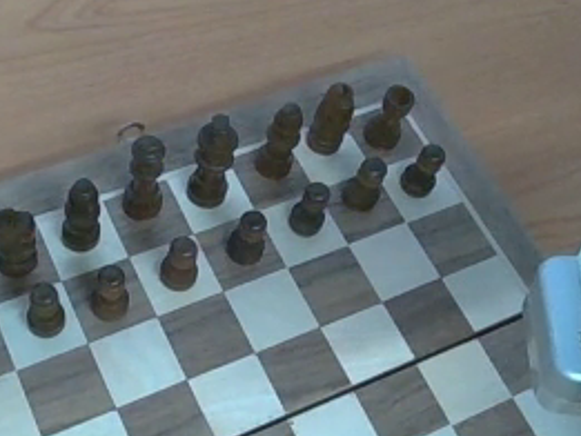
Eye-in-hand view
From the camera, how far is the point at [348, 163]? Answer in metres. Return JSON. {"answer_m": 0.413}
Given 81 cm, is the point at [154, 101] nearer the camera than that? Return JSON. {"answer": true}
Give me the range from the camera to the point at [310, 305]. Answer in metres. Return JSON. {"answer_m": 0.371}
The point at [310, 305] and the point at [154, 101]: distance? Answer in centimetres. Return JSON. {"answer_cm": 13.8}
